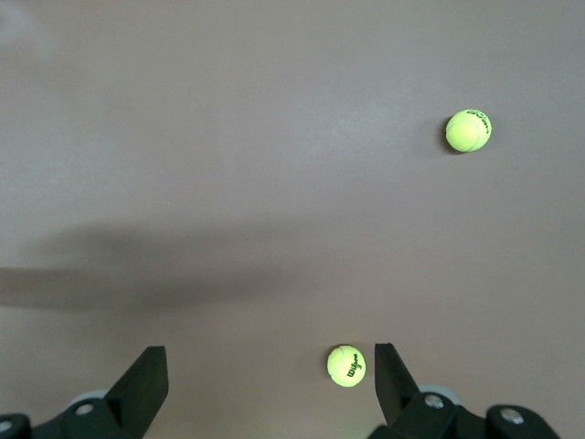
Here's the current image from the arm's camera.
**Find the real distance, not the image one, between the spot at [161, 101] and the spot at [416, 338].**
24.7 inches

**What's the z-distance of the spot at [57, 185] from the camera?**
24.9 inches

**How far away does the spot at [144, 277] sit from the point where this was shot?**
25.8 inches

